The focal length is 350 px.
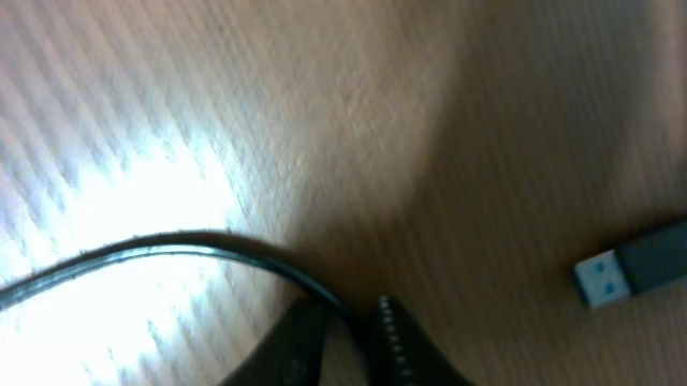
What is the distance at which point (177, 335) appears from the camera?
94mm

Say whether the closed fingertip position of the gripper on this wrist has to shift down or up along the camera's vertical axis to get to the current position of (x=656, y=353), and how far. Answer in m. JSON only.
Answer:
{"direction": "down", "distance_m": 0.018}

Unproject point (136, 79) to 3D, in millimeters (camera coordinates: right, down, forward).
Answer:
(-50, -27, 83)

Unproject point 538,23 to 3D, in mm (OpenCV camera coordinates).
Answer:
(49, -44, 89)

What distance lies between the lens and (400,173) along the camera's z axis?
9.2cm

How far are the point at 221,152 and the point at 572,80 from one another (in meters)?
0.094

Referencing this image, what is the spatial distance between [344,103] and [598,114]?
7.0 cm

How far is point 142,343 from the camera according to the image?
0.094 meters

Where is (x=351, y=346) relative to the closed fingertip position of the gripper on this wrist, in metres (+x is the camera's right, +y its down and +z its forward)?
(0.003, 0.010, 0.004)

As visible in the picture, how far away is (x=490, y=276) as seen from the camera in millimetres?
100

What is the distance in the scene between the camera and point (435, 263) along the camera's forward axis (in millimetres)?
97

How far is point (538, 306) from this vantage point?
103mm

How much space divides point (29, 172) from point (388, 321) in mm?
94

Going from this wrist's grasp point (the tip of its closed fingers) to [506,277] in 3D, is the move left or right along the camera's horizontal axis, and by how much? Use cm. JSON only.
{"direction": "right", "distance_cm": 4.7}

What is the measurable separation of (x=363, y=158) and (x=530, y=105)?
0.047m

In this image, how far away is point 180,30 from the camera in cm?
8.2

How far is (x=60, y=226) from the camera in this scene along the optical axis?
87 millimetres

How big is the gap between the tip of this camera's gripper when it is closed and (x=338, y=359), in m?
0.015

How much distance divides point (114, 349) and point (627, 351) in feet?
0.504

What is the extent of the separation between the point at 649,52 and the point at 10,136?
6.46 inches

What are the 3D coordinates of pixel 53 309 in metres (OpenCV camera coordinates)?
(-0.076, 0.030, 0.090)

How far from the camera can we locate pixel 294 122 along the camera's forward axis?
8.8cm
